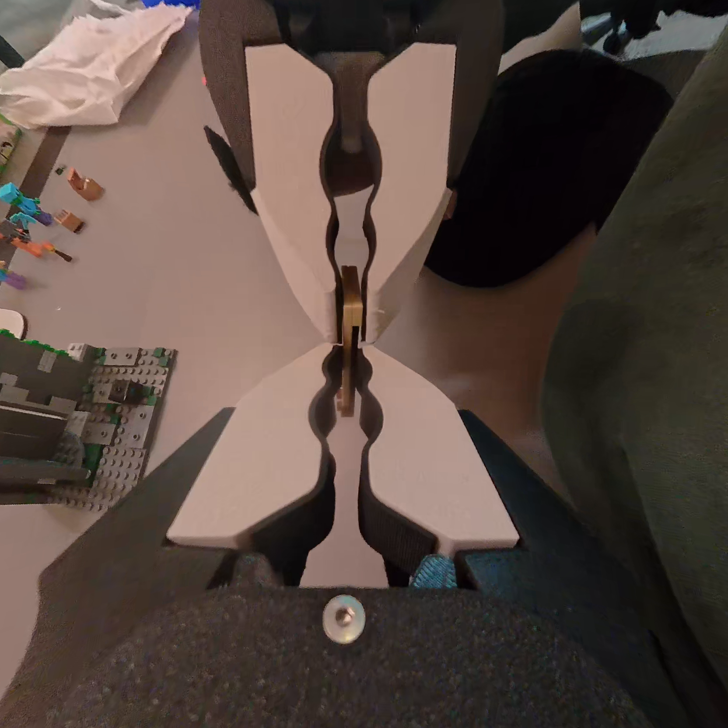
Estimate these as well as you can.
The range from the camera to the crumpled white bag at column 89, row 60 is 40.8 cm.
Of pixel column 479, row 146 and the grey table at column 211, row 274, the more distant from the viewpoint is the grey table at column 211, row 274.
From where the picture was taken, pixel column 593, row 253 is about 16.3 cm away.
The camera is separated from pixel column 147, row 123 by 40.5 cm.
